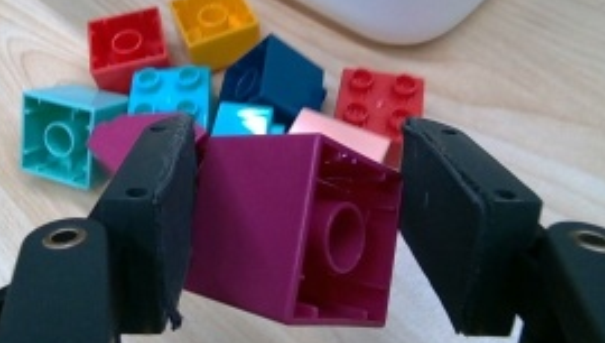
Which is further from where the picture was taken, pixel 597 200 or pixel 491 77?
pixel 491 77

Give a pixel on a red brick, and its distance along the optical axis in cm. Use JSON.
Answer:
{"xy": [126, 45], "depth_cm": 20.3}

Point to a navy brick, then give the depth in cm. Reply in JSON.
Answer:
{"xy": [272, 77], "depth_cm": 17.7}

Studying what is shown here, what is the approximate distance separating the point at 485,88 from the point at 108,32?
0.540ft

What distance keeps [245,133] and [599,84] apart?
0.510 ft

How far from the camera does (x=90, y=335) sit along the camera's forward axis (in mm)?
52

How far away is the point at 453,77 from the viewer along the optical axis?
8.48 inches

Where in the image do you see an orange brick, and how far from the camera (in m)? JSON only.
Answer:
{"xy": [216, 23], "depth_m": 0.202}

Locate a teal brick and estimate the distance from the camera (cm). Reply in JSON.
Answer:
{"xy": [57, 135], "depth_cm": 17.8}

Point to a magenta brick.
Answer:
(290, 229)

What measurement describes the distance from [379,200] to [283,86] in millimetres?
89

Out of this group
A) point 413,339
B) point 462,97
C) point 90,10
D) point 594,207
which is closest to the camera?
point 413,339

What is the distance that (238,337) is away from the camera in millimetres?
161

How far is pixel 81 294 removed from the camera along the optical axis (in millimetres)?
57

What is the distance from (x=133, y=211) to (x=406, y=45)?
18.2 centimetres

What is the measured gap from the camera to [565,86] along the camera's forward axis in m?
0.213

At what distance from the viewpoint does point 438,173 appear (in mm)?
89

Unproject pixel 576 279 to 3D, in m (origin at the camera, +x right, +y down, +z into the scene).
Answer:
(0.034, 0.013, 0.066)

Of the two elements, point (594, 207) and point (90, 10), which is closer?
point (594, 207)

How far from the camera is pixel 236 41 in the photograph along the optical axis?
202 millimetres

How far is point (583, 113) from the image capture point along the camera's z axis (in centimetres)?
20.7

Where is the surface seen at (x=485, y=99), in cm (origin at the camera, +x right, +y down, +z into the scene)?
(7.6, -3.0, 20.9)
